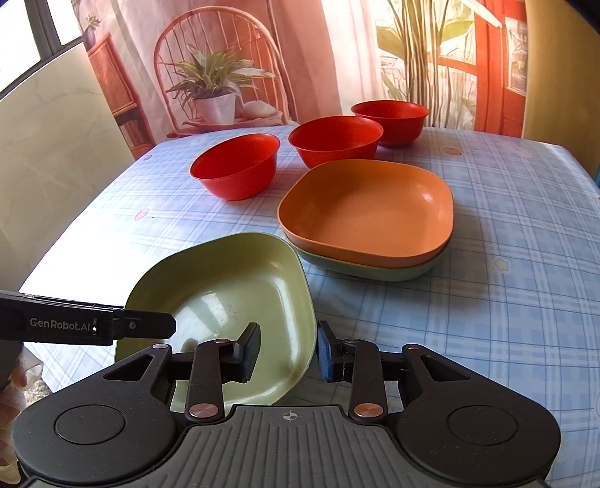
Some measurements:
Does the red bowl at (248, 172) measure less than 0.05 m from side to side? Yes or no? No
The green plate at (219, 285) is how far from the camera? ~0.206 m
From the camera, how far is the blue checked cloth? ~0.177 m
